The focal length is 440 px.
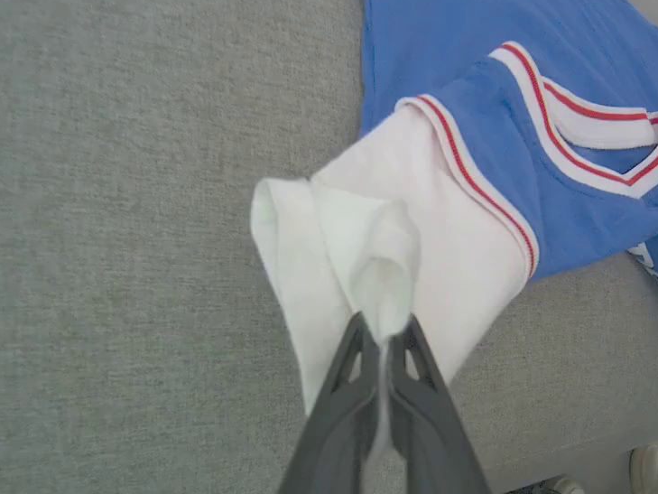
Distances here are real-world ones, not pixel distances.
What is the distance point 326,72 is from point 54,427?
170 mm

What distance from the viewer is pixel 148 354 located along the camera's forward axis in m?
0.161

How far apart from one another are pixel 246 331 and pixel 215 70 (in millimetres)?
104

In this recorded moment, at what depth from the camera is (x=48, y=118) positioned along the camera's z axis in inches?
6.41

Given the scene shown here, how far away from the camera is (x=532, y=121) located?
21.4 centimetres

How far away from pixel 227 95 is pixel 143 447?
0.435 ft

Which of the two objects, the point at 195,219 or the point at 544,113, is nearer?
the point at 195,219

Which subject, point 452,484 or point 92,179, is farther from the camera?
point 92,179

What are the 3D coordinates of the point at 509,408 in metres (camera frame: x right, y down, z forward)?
(0.091, 0.083, 0.214)

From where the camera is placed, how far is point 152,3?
18.6 centimetres

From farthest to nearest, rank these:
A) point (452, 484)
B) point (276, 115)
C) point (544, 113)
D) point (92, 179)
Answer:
point (544, 113) > point (276, 115) > point (92, 179) > point (452, 484)

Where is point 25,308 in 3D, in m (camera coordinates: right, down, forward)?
(-0.093, 0.019, 0.151)

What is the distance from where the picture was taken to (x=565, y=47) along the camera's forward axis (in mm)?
247

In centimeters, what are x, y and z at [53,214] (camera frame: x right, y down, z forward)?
(-8.8, -1.0, 15.8)

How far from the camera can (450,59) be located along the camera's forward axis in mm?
216

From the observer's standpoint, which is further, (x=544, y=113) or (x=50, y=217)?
(x=544, y=113)

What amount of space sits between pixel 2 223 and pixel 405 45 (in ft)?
0.573

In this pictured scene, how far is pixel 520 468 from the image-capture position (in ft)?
0.703

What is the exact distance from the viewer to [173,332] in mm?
165

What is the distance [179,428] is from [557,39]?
0.900 ft

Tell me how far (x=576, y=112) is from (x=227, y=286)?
0.207 metres

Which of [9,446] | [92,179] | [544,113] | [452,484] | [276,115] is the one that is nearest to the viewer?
[452,484]

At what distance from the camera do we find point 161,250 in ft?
0.551
